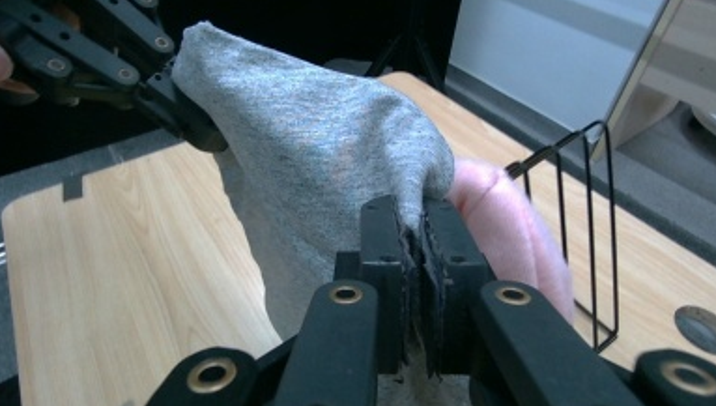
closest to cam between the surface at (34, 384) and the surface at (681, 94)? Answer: surface at (34, 384)
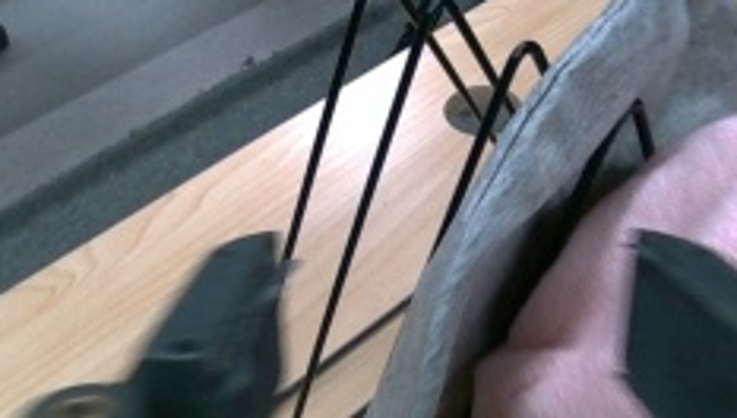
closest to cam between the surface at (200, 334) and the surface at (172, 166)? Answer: surface at (200, 334)
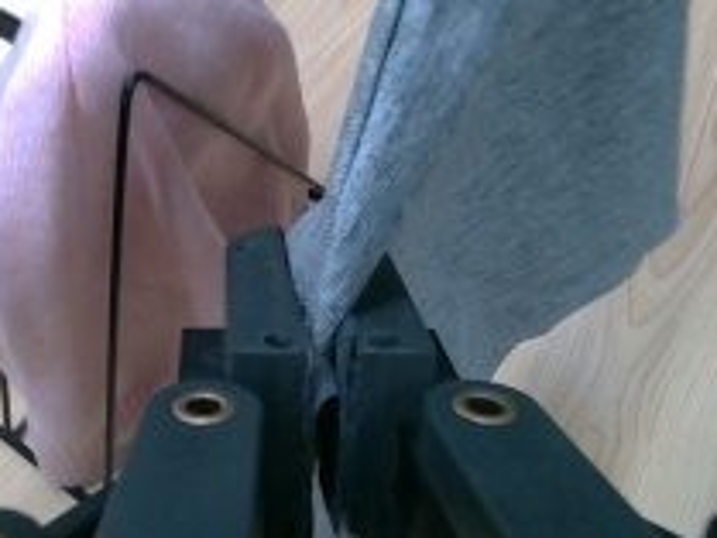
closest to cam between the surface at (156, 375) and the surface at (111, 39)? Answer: surface at (111, 39)
